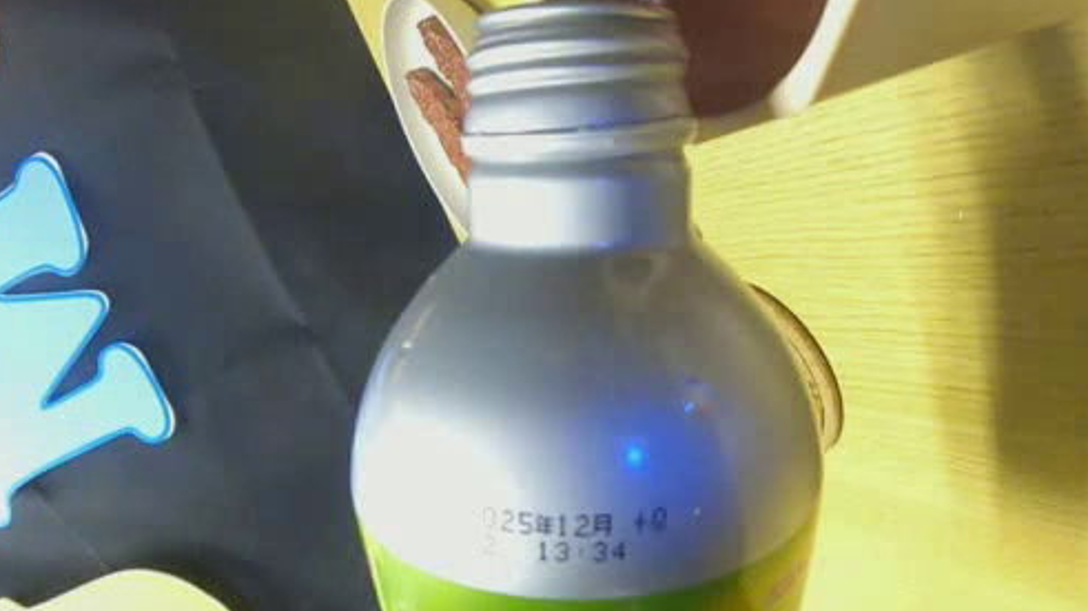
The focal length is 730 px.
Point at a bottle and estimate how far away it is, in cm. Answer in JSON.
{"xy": [583, 437], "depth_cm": 7.7}
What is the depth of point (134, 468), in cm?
64.2
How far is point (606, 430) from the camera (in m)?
0.08
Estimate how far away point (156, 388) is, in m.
0.64
